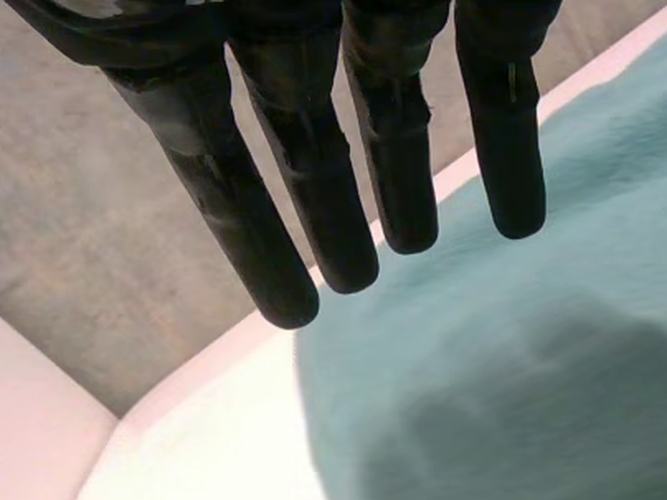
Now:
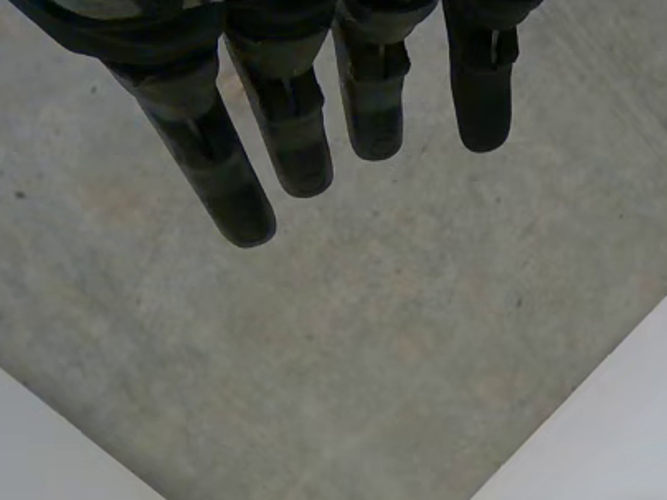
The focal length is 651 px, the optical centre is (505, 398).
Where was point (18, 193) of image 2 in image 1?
out of view
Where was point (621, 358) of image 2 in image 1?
[450, 174]
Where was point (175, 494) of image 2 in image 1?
out of view
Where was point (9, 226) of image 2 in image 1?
out of view
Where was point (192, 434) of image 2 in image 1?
out of view
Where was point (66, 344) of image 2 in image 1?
out of view
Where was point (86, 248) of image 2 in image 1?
out of view
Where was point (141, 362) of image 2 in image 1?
out of view
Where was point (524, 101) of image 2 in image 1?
out of view
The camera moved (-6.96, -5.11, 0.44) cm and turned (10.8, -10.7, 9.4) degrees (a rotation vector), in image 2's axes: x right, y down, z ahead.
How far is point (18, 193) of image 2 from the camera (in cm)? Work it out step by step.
Match in image 1: out of view, so can't triangulate
Depth by eye: about 53.8 cm
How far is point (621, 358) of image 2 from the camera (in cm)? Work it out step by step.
Match in image 1: (450, 174)
Lens distortion: small
With the camera's turn undone = (450, 174) rotated by (-10.8, 10.7, -9.4) degrees = (547, 306)
Shift in x = 547 - 621 = -74 px
Pixels from centre = 547 - 505 = 42 px
Depth = (focal length * move right - pixels from centre * move ahead) / shift = (651 * (-6.96) - 42 * 0.44) / (-74) = (-4530.96 - 18.48) / (-74) = -4549.44 / (-74) = 61.5 cm
